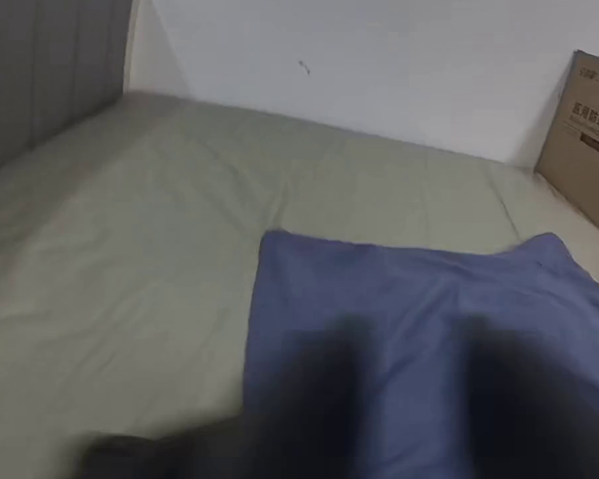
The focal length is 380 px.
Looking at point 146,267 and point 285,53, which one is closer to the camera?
point 146,267

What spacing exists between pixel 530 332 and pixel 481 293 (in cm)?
9.8

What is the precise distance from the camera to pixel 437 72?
1059 mm

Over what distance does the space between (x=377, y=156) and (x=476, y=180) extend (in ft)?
0.977

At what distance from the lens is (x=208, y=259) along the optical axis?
0.540 metres

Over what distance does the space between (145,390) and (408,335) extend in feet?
1.027

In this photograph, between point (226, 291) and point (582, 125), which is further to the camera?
point (582, 125)

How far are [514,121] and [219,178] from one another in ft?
3.383

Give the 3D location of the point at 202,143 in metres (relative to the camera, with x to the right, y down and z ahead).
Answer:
(-0.234, -0.212, 0.863)

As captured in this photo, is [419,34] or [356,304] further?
[419,34]

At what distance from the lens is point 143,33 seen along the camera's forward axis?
3.452ft

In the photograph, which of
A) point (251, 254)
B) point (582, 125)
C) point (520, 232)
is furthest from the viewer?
point (582, 125)

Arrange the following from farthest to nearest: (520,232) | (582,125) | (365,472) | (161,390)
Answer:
(582,125), (520,232), (161,390), (365,472)

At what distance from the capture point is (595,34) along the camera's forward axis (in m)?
0.902

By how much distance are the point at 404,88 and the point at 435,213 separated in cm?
54.1

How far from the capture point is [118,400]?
0.340m

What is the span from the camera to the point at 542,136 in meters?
1.150

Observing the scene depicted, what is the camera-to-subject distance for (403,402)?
1.243ft

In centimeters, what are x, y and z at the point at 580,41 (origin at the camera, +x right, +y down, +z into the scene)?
(96.9, -68.2, 93.0)

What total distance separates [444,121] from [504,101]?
23.3cm

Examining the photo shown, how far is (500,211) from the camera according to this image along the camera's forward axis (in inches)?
32.61

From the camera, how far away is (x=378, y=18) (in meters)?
0.983

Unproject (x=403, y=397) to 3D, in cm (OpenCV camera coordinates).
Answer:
(10.2, 17.6, 38.4)
